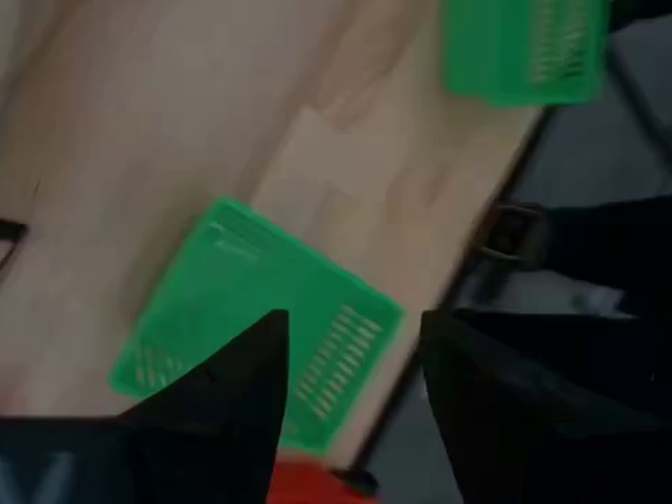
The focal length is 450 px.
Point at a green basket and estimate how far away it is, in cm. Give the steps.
Location: (521, 44)
Edge pixels: (444, 53), (602, 53)
Span in pixels = 602 - 444 = 158 px
Actual span ≈ 12.0 cm
Distance from the camera = focal length * actual span / span in pixels = 450 * 12.0 / 158 = 34.2 cm
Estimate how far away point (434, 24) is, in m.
0.333
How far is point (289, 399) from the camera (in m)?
0.333
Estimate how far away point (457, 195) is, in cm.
38.6
